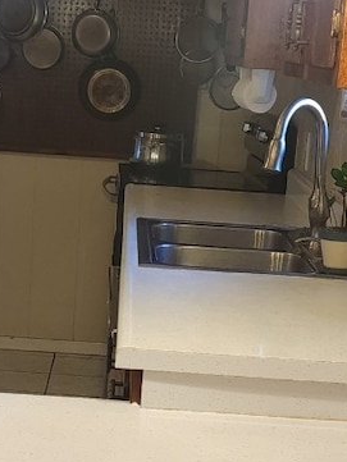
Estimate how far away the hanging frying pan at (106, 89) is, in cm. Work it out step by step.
Edges: (110, 58), (110, 120)
Real size: about 27.1 cm
Apparent size = 120 - 58 = 62 px
Focal length: about 1140 px
Distance = focal length * real size / apparent size = 1140 * 27.1 / 62 = 498.3 cm
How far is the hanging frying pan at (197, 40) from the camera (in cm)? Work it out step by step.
Edges: (199, 14), (199, 73)
Real size: about 25.4 cm
Apparent size = 73 - 14 = 59 px
Distance = focal length * real size / apparent size = 1140 * 25.4 / 59 = 490.8 cm
